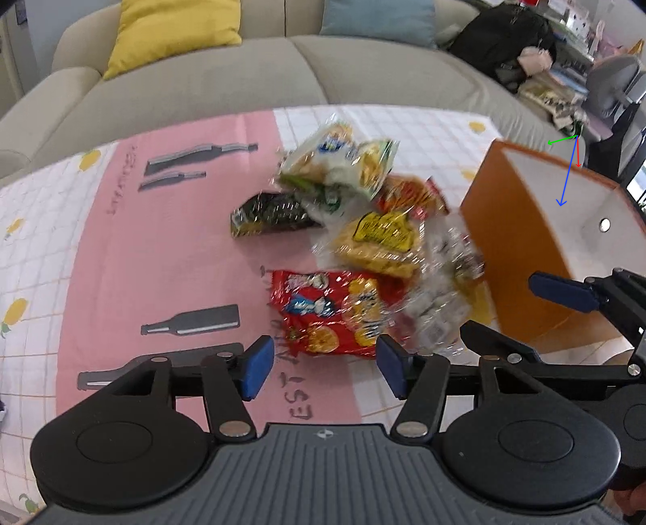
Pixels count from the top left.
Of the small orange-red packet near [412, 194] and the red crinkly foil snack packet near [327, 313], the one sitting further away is the small orange-red packet.
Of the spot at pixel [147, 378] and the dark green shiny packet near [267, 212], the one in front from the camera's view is the spot at pixel [147, 378].
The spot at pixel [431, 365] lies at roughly 9.2 cm from the camera.
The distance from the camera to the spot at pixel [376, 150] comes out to 31.1 cm.
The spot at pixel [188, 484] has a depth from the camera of 4.2 cm.
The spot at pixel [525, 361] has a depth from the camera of 10.6 cm.
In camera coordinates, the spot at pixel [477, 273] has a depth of 26.0 cm.
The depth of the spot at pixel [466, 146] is 46.7 cm.
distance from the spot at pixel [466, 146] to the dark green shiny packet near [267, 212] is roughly 39.2 cm
